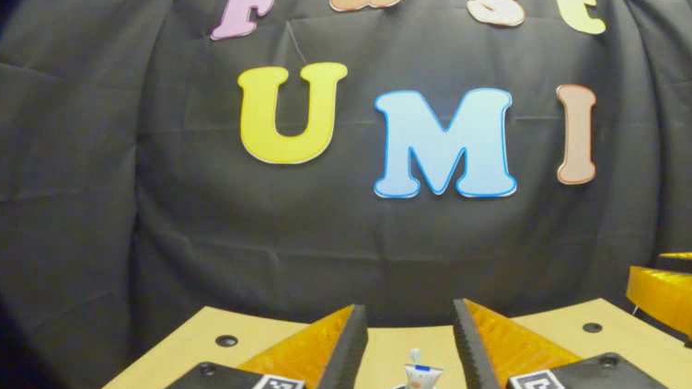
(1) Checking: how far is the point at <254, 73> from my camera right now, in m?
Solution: The camera is 0.915 metres from the point at <254, 73>.
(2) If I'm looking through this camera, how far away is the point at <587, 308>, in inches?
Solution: The camera is 25.0 inches from the point at <587, 308>.
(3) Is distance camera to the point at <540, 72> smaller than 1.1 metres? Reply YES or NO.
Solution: YES
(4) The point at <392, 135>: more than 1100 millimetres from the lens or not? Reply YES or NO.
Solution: NO
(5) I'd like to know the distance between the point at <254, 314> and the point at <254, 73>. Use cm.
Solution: My estimate is 91.1 centimetres.
